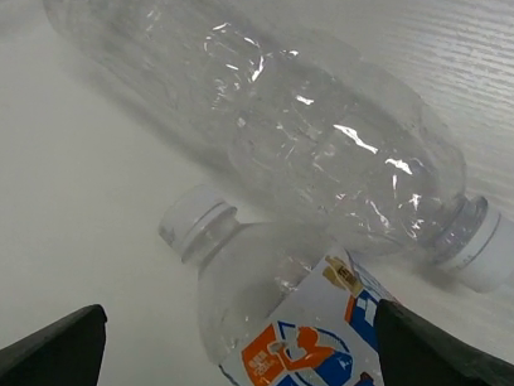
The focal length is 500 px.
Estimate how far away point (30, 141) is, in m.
0.27
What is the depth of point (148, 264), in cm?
25.7
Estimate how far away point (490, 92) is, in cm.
20.9
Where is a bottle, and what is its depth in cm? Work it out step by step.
Position in the image: (314, 125)
Edges: (238, 171), (332, 38)
Size in the image = sqrt((332 - 238)**2 + (171 - 38)**2) = 163 px
Physical size ~ 7.2 cm
Distance = focal length * physical size / size in the image = 500 * 7.2 / 163 = 22.1 cm
